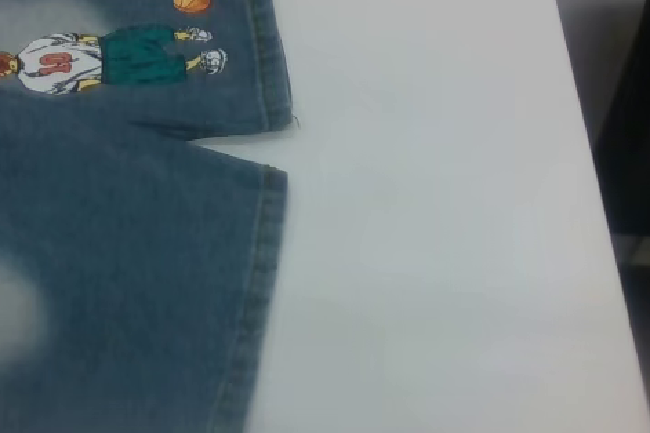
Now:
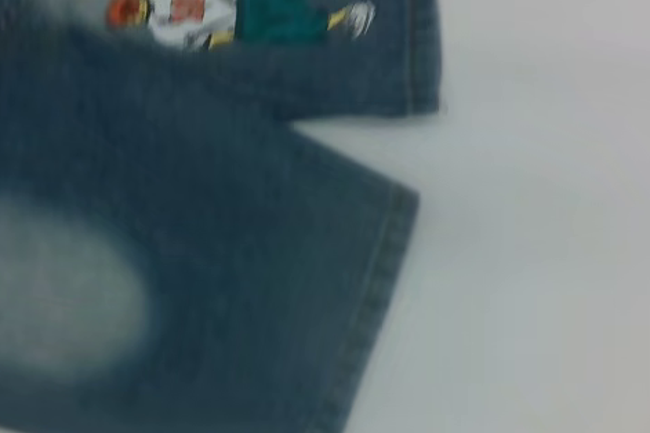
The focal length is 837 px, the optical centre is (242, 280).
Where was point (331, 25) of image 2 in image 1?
[190, 67]
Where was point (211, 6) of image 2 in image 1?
[78, 60]
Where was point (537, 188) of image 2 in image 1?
[388, 173]
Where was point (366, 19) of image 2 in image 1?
[220, 61]
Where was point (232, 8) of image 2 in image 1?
[97, 61]
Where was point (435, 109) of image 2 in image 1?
[289, 123]
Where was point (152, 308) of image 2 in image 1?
[45, 309]
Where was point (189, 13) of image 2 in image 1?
[57, 67]
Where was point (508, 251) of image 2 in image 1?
[372, 225]
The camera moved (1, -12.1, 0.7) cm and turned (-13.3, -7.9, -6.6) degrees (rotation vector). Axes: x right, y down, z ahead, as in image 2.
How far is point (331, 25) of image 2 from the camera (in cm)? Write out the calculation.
Match in image 1: (190, 67)
Lens distortion: small
With the camera's turn undone = (190, 67) rotated by (13.3, 7.9, 6.6) degrees = (346, -156)
Disparity in y = -156 - 25 = -181 px
Pixels from centre = -156 - 280 = -436 px
Depth = (focal length × move down - pixels from centre × move ahead) / disparity = (837 × (-12.1) - (-436) × 0.7) / (-181) = (-10127.7 - (-305.2)) / (-181) = -9822.5 / (-181) = 54.3 cm
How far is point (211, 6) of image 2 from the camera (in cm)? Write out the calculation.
Match in image 1: (78, 60)
Lens distortion: small
With the camera's turn undone = (78, 60) rotated by (13.3, 7.9, 6.6) degrees = (226, -172)
Disparity in y = -172 - 6 = -178 px
Pixels from centre = -172 - 280 = -452 px
Depth = (focal length × move down - pixels from centre × move ahead) / disparity = (837 × (-12.1) - (-452) × 0.7) / (-178) = (-10127.7 - (-316.4)) / (-178) = -9811.3 / (-178) = 55.1 cm
